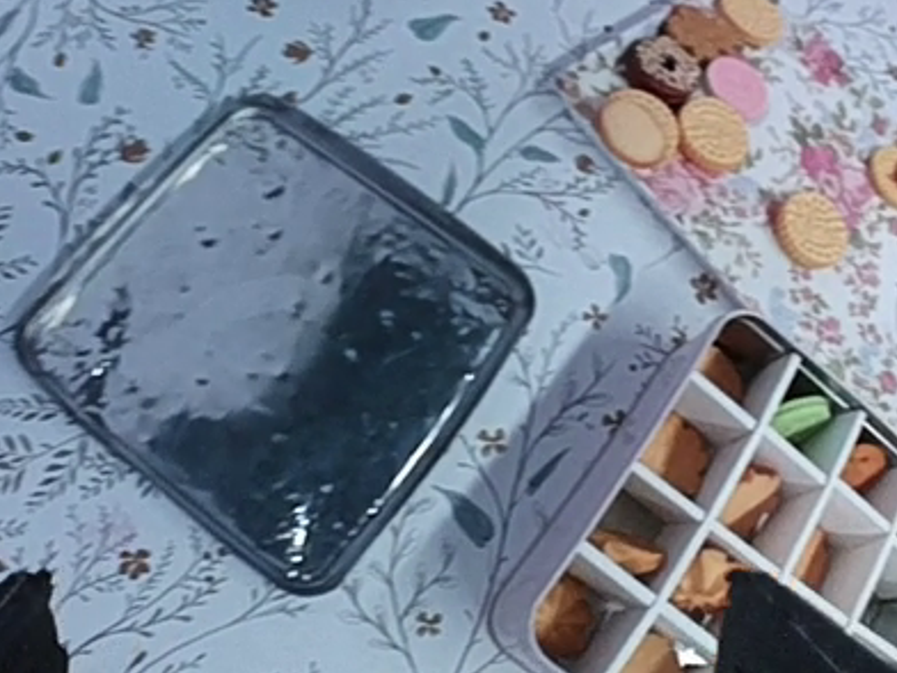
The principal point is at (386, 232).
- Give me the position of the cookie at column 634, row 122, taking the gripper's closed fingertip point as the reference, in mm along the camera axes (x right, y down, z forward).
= (134, -111, 312)
